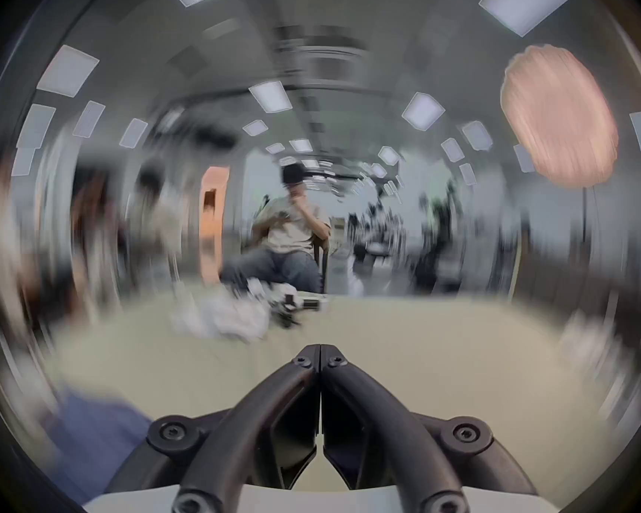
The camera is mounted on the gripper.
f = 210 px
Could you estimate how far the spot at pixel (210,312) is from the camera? Estimated at 65.1 cm.
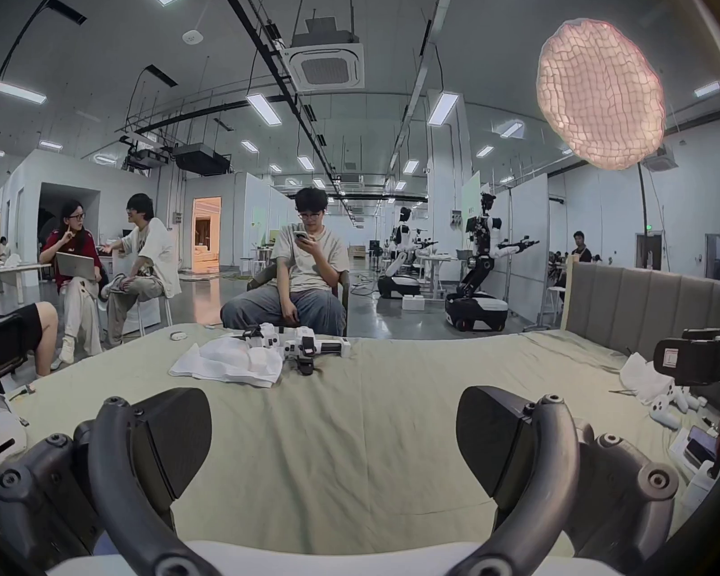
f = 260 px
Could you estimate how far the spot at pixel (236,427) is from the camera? Estimated at 44.3 cm.
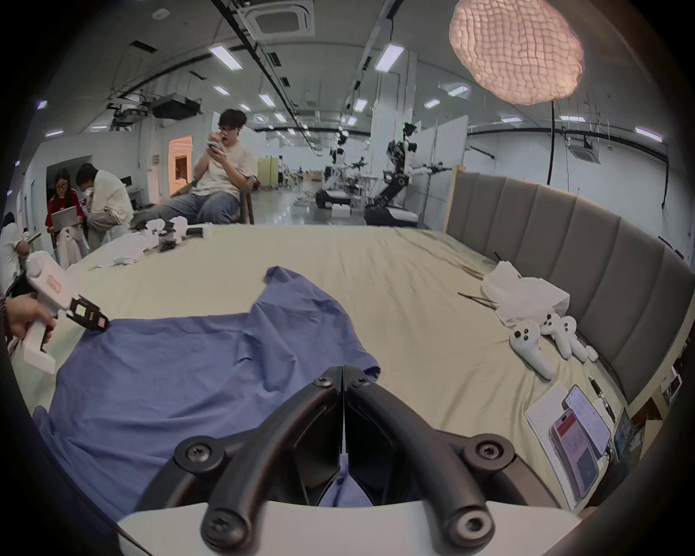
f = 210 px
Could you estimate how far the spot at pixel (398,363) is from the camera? Estimated at 27.8 cm.
